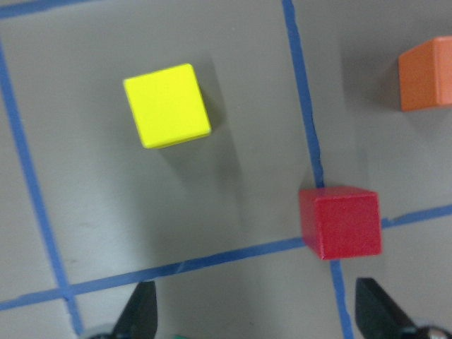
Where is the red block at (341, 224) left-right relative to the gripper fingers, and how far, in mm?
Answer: Right 75 mm
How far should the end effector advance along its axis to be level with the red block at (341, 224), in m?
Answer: Approximately 0.097 m
